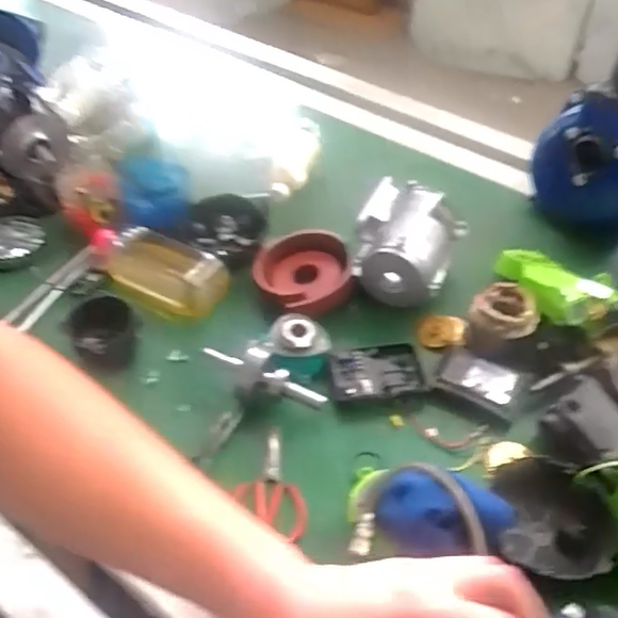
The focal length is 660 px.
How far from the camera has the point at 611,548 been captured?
2.352 ft

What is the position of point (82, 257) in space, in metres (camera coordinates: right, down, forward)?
(-0.361, -0.082, 1.054)

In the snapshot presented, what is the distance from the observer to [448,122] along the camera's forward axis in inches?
54.41

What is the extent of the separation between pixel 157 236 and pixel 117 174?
0.158 metres

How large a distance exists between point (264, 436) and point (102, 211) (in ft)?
1.659

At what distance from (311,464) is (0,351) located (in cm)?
51.1

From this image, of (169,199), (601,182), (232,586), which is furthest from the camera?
(169,199)

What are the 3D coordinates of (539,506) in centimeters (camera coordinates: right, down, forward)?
(27.0, 23.2, 77.4)

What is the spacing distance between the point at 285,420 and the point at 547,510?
13.28 inches

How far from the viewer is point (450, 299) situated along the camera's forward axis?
120.1 cm

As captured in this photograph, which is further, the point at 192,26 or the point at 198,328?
the point at 192,26

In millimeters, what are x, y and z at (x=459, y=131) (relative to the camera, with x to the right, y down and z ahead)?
(310, -365, 1357)

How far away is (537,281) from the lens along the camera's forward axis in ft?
3.103

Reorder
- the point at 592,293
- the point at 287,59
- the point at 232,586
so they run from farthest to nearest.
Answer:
the point at 287,59 > the point at 592,293 > the point at 232,586

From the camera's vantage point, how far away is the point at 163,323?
972 mm

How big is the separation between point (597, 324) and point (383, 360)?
0.965 ft

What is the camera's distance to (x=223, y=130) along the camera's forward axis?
1815mm

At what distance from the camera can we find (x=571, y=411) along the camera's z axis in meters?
0.813

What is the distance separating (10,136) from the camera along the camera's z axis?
1.155 metres

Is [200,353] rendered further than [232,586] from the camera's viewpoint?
Yes

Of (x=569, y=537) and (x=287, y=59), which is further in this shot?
(x=287, y=59)

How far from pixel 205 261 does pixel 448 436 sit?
436 millimetres

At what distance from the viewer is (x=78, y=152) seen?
118.6 cm
